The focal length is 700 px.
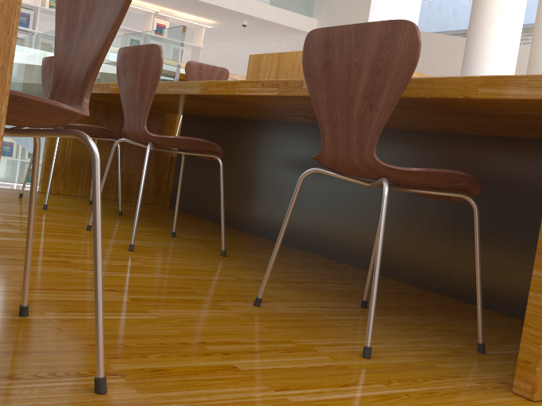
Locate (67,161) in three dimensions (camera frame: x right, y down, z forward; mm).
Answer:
(-1138, -233, 3926)

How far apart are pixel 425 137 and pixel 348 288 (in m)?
0.66

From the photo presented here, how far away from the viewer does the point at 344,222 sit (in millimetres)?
2872

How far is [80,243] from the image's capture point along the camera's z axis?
7.59ft

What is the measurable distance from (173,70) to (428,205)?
93.1 inches

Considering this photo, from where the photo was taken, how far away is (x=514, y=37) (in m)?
5.69

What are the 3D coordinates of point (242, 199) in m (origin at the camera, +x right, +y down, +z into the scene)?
(-0.14, -0.02, 3.52)

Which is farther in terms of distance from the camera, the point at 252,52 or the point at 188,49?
the point at 188,49

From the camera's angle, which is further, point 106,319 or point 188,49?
point 188,49

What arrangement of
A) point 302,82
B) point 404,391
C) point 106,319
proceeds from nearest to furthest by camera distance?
point 404,391 → point 106,319 → point 302,82

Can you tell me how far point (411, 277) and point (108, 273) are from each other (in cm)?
115

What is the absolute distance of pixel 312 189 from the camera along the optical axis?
3066mm

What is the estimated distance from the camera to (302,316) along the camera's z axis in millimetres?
1725

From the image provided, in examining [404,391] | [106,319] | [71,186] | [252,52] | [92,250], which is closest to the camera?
[404,391]

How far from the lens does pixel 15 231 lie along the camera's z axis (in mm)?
2369

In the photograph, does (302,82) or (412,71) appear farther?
(302,82)

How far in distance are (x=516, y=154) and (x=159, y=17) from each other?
8916 millimetres

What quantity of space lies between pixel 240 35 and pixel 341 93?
10272 mm

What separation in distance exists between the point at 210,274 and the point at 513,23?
14.7 ft

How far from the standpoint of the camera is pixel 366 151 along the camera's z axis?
5.05ft

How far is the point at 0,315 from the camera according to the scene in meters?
1.32

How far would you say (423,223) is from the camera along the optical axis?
252 cm

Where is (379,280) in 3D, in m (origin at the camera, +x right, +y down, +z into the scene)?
(0.39, 0.28, 2.54)
